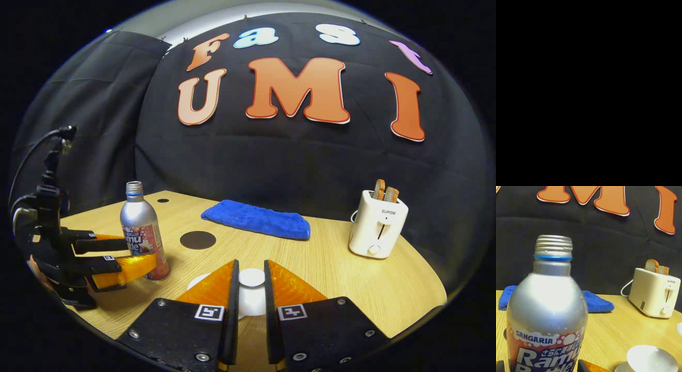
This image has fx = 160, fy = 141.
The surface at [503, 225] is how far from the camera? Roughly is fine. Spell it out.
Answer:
forty-four centimetres
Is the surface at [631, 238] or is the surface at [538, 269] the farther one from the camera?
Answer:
the surface at [631, 238]
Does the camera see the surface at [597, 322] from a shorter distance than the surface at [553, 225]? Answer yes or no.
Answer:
yes
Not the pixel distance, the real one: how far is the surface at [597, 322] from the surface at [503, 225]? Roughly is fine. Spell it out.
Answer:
forty-five centimetres
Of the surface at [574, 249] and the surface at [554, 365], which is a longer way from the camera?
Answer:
the surface at [574, 249]
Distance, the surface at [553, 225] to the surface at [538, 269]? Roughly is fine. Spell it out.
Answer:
forty-five centimetres
